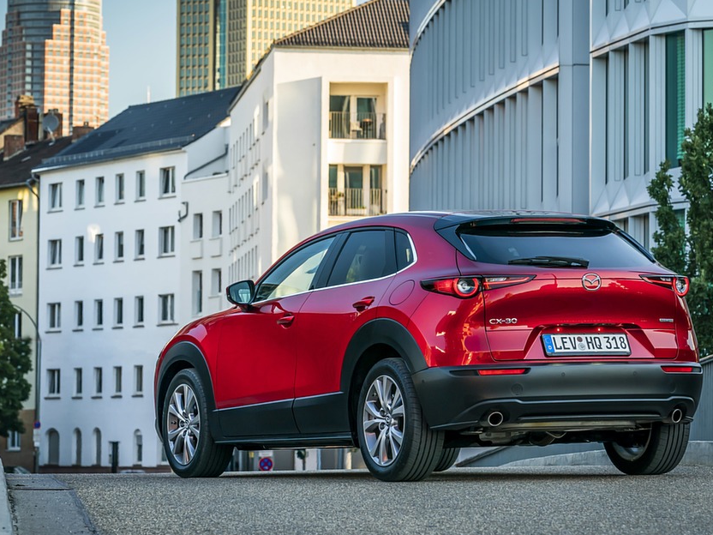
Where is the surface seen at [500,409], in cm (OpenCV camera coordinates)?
(82, 81, 978)

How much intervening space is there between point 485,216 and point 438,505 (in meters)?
2.18

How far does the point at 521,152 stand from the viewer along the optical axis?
3700cm

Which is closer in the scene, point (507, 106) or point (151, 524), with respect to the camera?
point (151, 524)

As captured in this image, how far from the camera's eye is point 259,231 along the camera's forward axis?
79745mm

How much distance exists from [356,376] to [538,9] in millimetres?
25828

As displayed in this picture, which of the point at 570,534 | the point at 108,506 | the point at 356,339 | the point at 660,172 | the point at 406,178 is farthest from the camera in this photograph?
the point at 406,178

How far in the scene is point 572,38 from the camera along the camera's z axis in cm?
3363

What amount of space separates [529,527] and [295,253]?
4491mm

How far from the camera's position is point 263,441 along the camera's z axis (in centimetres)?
1160

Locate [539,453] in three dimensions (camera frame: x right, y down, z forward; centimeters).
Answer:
(269, 272, 2520)

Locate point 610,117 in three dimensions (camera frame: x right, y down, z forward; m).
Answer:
(4.78, -2.81, 32.21)

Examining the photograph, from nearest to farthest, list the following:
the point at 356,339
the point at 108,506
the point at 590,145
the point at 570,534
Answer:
the point at 570,534, the point at 108,506, the point at 356,339, the point at 590,145

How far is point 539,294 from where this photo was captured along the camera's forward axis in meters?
9.79

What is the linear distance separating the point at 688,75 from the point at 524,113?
24.8 ft

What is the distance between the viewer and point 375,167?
78.5 meters

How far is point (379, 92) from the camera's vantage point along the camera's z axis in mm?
79403

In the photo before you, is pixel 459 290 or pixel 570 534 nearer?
pixel 570 534

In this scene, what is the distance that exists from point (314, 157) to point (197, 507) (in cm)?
6973

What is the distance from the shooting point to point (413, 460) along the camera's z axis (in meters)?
10.2

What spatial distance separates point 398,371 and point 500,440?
29.8 inches

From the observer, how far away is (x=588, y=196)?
33164 millimetres

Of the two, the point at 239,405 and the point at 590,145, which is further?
the point at 590,145
